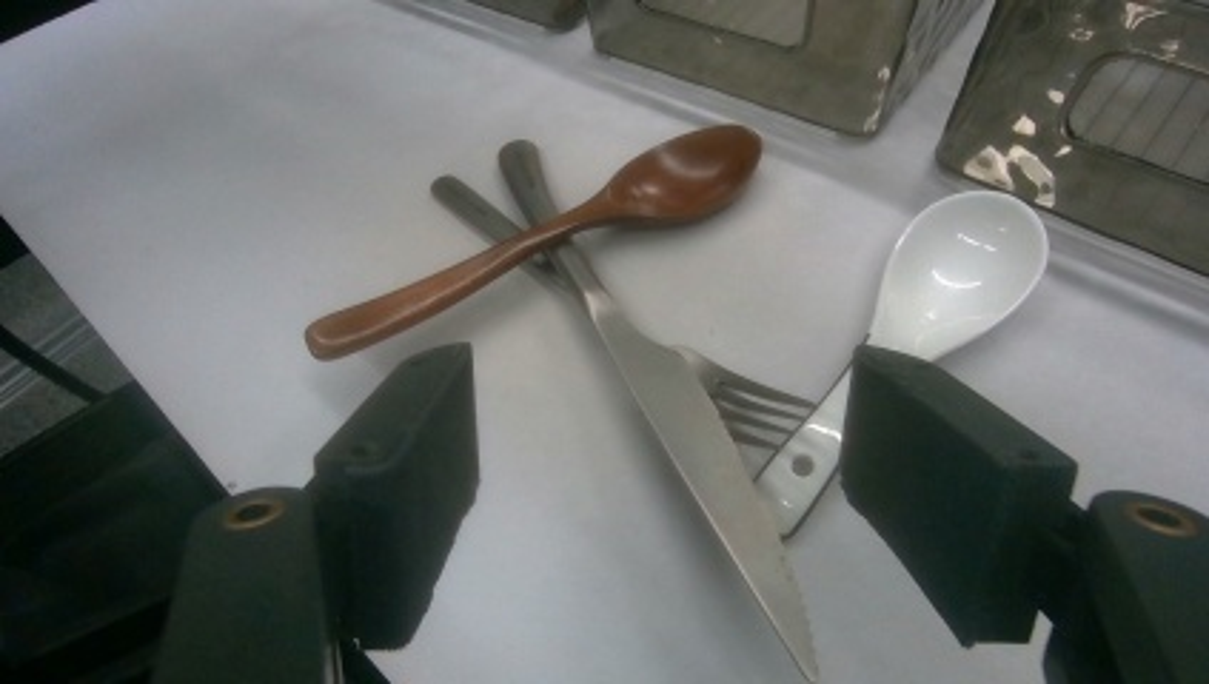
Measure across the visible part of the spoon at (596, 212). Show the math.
True size ≈ 17.3 cm
Edge pixels: (312, 323), (758, 150)
Size in pixels = √((758 - 312)² + (323 - 150)²) = 478 px
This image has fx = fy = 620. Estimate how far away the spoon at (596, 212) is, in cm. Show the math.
Distance from the camera = focal length · true size / size in pixels = 620 · 17.3 / 478 = 22.4 cm
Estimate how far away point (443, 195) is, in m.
0.265
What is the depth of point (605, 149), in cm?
27.2
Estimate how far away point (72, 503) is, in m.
0.299
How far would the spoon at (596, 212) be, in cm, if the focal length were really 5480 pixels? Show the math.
Distance from the camera = focal length · true size / size in pixels = 5480 · 17.3 / 478 = 198.3 cm
